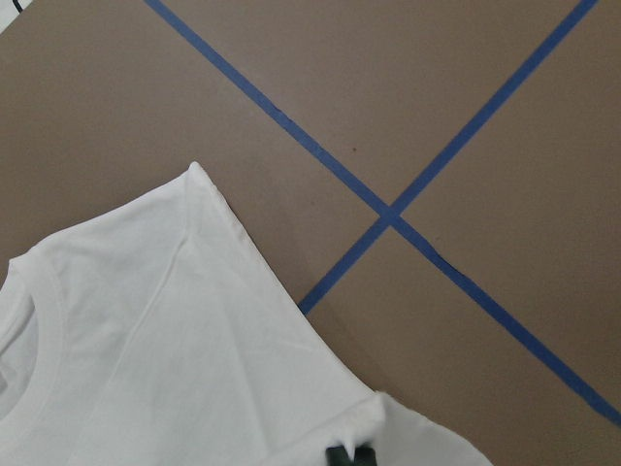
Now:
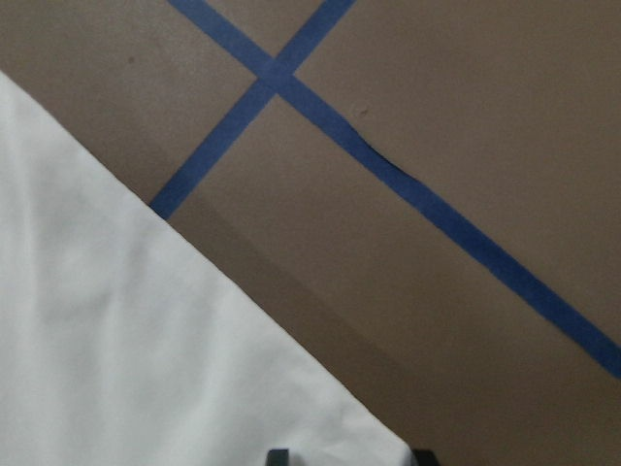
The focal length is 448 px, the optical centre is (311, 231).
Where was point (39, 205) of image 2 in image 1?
[265, 279]
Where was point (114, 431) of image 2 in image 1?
[299, 402]
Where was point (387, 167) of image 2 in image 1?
[451, 268]
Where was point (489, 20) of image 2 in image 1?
[509, 191]
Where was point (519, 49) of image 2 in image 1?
[526, 207]
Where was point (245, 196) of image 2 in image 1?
[372, 280]
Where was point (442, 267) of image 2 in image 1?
[481, 325]
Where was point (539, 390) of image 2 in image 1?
[534, 397]
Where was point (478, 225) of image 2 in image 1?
[501, 303]
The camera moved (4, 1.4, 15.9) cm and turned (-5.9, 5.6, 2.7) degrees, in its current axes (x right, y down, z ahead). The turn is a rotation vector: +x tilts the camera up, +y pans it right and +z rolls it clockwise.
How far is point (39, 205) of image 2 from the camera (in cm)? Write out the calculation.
Match in image 1: (265, 279)
Lens distortion: small
Without the rotation = (265, 279) rotated by (5.9, -5.6, -2.7) degrees = (222, 236)
Parallax in x = 222 - 39 = 183 px
Pixels from centre = 222 - 311 = -89 px
Depth = (focal length × move right - pixels from centre × move ahead) / parallax = (448 × 4 - (-89) × 15.9) / 183 = (1792 - (-1415.1)) / 183 = 3207.1 / 183 = 17.5 cm
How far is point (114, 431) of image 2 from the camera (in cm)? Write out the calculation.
Match in image 1: (299, 402)
Lens distortion: small
Without the rotation = (299, 402) rotated by (5.9, -5.6, -2.7) degrees = (263, 353)
Parallax in x = 263 - 114 = 149 px
Pixels from centre = 263 - 311 = -48 px
Depth = (focal length × move right - pixels from centre × move ahead) / parallax = (448 × 4 - (-48) × 15.9) / 149 = (1792 - (-763.2)) / 149 = 2555.2 / 149 = 17.1 cm
